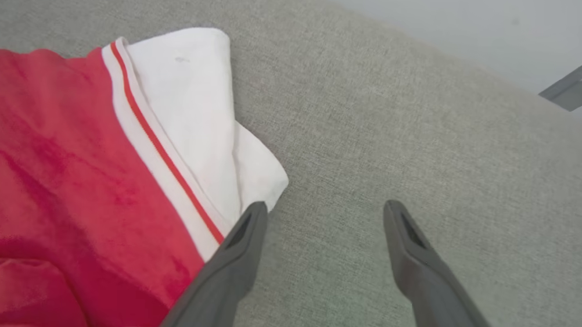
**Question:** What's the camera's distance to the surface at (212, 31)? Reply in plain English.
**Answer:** The camera is separated from the surface at (212, 31) by 8.4 inches.

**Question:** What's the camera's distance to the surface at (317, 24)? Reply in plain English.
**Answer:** The camera is separated from the surface at (317, 24) by 9.9 inches.

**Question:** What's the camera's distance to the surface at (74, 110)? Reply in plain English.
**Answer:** The camera is separated from the surface at (74, 110) by 7.4 inches.

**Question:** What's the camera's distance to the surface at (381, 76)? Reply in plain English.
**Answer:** The camera is separated from the surface at (381, 76) by 9.4 inches.

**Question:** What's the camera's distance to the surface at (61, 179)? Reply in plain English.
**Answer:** The camera is separated from the surface at (61, 179) by 6.8 inches.

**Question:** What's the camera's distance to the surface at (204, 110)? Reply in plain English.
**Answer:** The camera is separated from the surface at (204, 110) by 7.6 inches.

